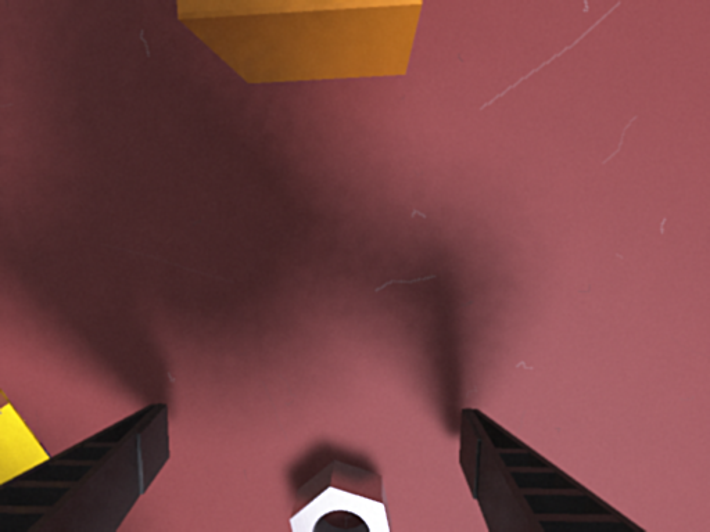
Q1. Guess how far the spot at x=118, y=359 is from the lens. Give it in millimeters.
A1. around 136 millimeters

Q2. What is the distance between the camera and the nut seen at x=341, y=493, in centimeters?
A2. around 12.4 centimeters

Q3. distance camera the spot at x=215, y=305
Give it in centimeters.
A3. around 13.2 centimeters

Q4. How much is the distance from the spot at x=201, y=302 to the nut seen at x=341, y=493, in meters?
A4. around 0.065 meters

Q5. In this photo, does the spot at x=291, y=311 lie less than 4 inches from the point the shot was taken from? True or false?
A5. false

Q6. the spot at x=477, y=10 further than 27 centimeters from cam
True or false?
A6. false

